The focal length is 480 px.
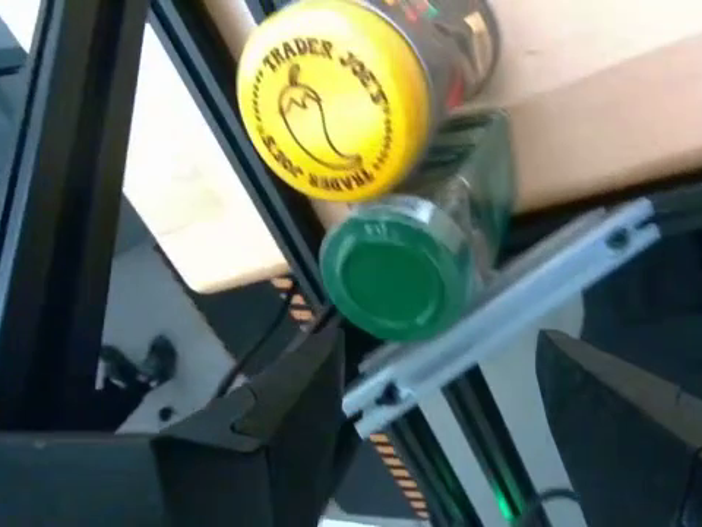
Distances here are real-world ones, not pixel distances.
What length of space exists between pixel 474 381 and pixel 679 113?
17.2cm

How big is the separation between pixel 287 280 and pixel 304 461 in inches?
9.19

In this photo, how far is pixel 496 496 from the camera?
1.049 ft

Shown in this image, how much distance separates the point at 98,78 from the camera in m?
0.144

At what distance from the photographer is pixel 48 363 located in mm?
121

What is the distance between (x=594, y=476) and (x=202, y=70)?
0.732 ft

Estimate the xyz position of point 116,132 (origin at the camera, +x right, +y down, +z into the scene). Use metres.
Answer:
(-0.070, -0.039, 0.148)

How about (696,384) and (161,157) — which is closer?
(696,384)

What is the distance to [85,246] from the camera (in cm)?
13.3

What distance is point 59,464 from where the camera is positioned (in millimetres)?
37

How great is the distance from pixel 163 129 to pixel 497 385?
24.7cm

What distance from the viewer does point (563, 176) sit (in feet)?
0.680

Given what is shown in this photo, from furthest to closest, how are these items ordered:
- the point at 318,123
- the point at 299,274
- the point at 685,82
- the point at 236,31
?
the point at 299,274
the point at 236,31
the point at 685,82
the point at 318,123

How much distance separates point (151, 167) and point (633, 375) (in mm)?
288

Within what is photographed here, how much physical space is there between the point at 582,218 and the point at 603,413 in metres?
0.148

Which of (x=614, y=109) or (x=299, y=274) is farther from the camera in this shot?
(x=299, y=274)

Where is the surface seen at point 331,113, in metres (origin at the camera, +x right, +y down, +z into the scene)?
(-0.004, -0.035, 0.113)

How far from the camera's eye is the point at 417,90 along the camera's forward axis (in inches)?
4.26

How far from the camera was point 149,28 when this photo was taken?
0.232m

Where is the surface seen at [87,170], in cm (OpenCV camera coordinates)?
(-7.3, -2.6, 13.7)

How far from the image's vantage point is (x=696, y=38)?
161mm

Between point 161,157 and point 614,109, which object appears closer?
point 614,109

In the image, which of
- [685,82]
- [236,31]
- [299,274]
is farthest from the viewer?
[299,274]
